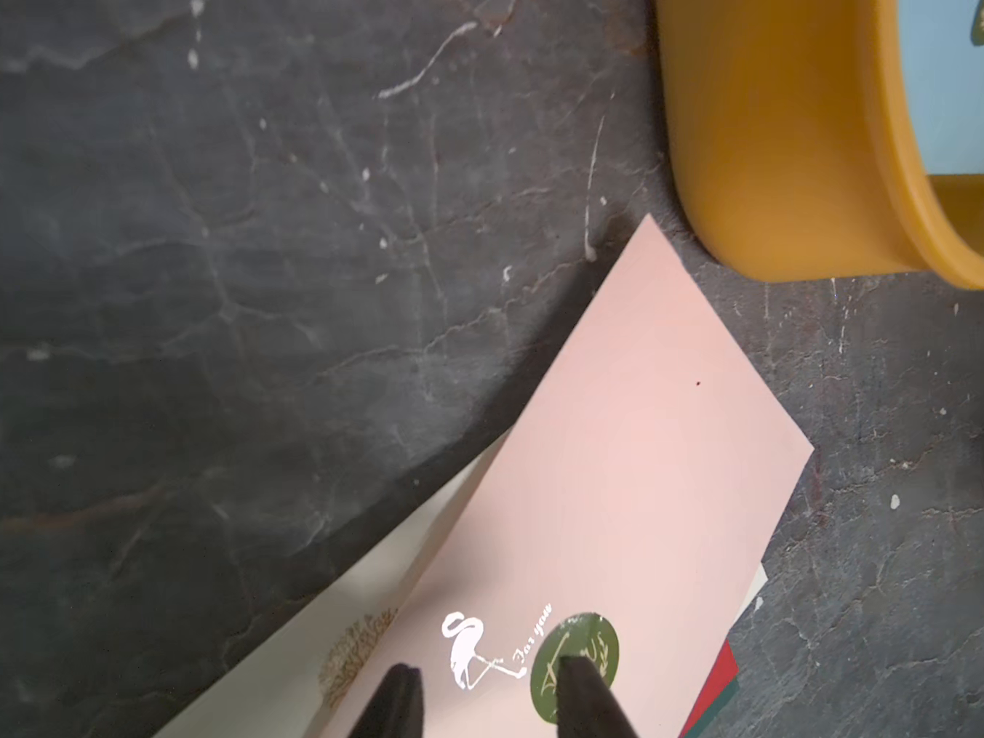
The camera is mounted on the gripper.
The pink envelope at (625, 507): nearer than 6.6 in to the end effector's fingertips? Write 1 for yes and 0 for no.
1
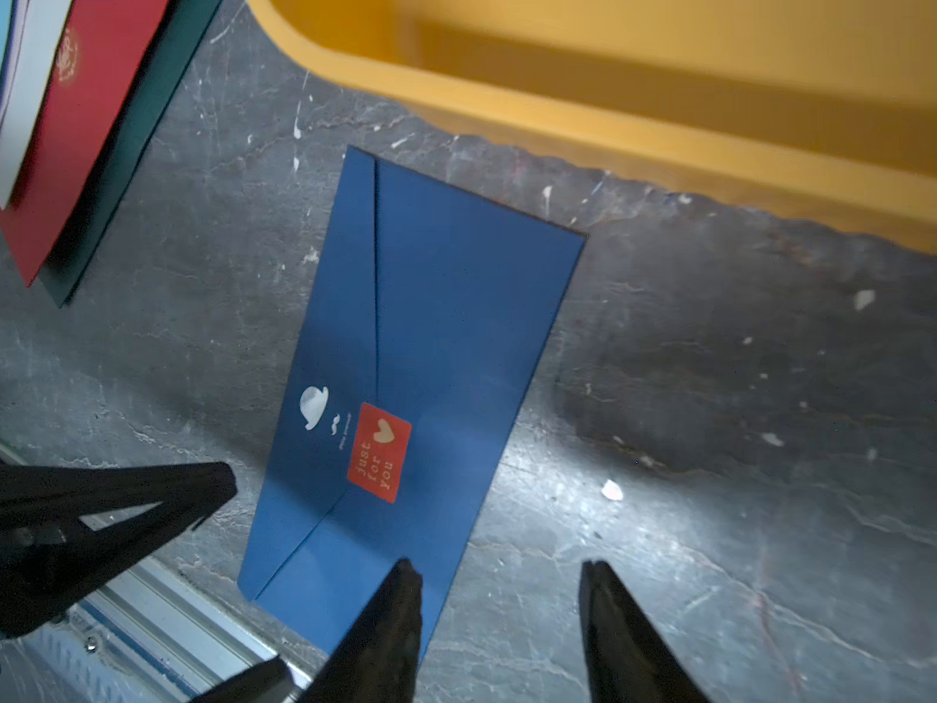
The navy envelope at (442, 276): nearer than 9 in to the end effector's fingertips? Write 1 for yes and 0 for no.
1
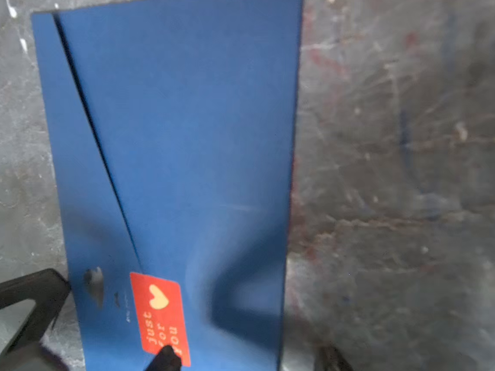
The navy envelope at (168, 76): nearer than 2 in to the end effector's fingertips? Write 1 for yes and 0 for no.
0
